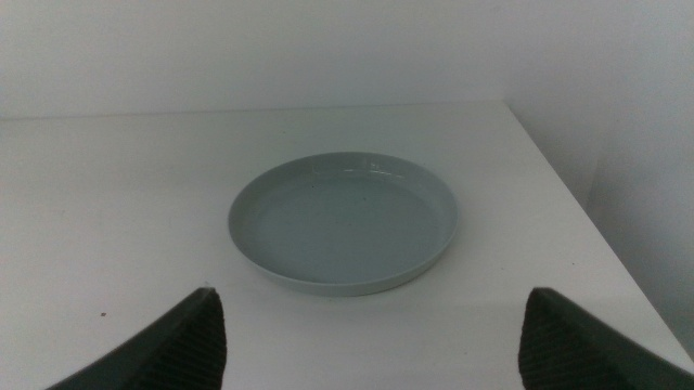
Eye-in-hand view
1. How much distance separates the camera from point column 527, row 350?
A: 11.5 centimeters B: 23.6 centimeters
A: 11.5 centimeters
2. How much distance separates the camera from point column 60, row 210?
A: 78.6 centimeters B: 43.4 centimeters
B: 43.4 centimeters
3. How much distance separates the camera from point column 415, row 166?
A: 66.5 centimeters B: 44.8 centimeters C: 30.1 centimeters
B: 44.8 centimeters
4. How much distance separates the camera from point column 45, row 88?
A: 96.9 centimeters B: 155.2 centimeters C: 60.5 centimeters D: 37.7 centimeters
C: 60.5 centimeters
5. How much distance separates the camera from point column 630, row 351?
A: 5.2 centimeters B: 8.6 centimeters
B: 8.6 centimeters
6. How much distance separates the camera from point column 401, row 361?
A: 64.8 centimeters B: 29.4 centimeters
B: 29.4 centimeters
